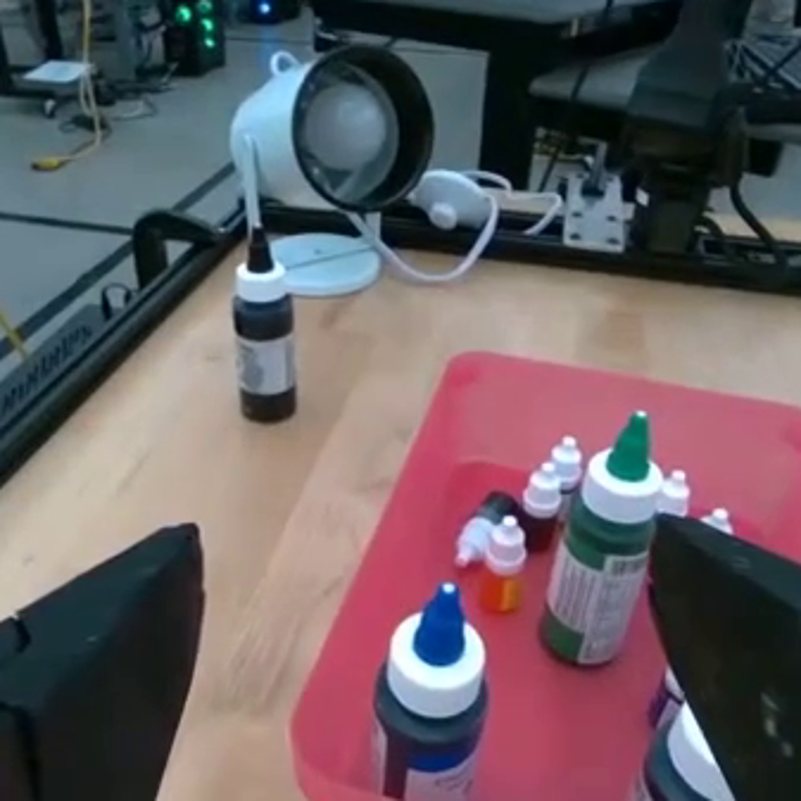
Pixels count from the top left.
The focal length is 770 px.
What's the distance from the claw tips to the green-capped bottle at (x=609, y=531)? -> 192 mm
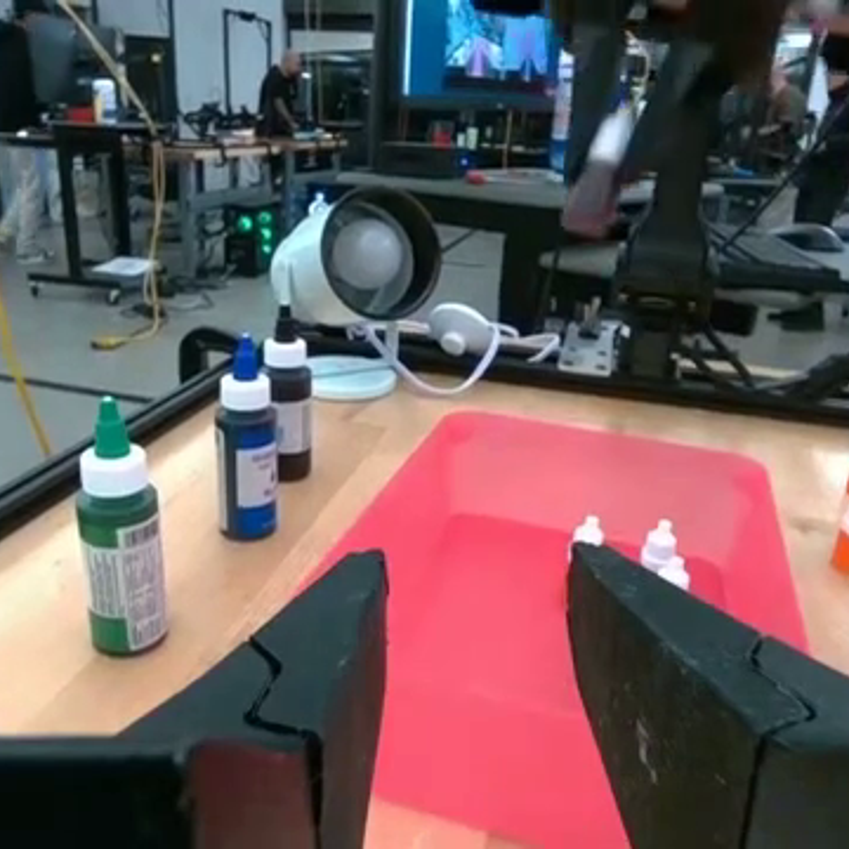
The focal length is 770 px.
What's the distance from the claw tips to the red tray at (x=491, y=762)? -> 181 mm
